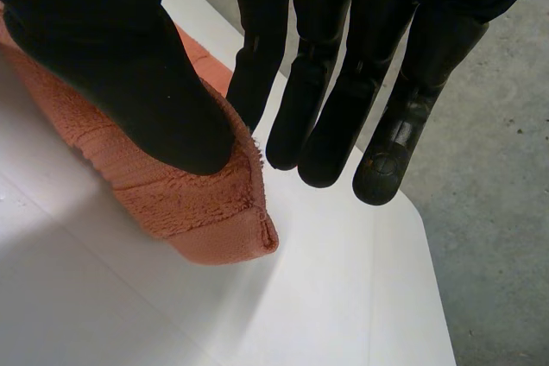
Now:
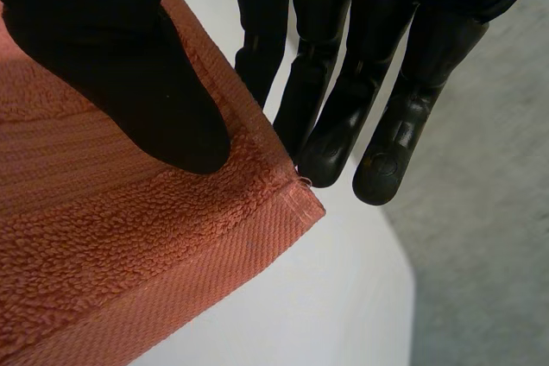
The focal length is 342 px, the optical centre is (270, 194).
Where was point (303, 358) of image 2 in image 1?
[345, 268]
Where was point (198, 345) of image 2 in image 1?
[266, 258]
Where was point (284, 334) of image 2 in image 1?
[325, 251]
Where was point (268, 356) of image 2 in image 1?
[318, 266]
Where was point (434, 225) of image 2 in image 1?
[422, 160]
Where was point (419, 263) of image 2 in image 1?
[419, 199]
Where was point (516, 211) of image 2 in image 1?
[487, 126]
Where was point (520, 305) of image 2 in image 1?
[516, 206]
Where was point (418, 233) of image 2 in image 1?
[410, 172]
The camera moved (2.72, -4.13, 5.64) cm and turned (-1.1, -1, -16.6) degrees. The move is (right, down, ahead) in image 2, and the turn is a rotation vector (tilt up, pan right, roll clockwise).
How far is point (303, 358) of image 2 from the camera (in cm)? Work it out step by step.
Same point in image 1: (345, 268)
Lens distortion: small
With the camera's turn undone = (345, 268) rotated by (1.1, 1, 16.6) degrees = (328, 281)
Shift in y = 281 − 358 = -77 px
Pixels from centre = 281 − 194 = 87 px
Depth = (focal length × move down − pixels from centre × move ahead) / shift = (342 × (-4.13) − 87 × 5.64) / (-77) = (-1412.46 − 490.68) / (-77) = -1903.14 / (-77) = 24.7 cm
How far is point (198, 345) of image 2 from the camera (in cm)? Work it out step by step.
Same point in image 1: (266, 258)
Lens distortion: small
With the camera's turn undone = (266, 258) rotated by (1.1, 1, 16.6) degrees = (255, 248)
Shift in y = 248 − 345 = -97 px
Pixels from centre = 248 − 194 = 54 px
Depth = (focal length × move down − pixels from centre × move ahead) / shift = (342 × (-4.13) − 54 × 5.64) / (-97) = (-1412.46 − 304.56) / (-97) = -1717.02 / (-97) = 17.7 cm
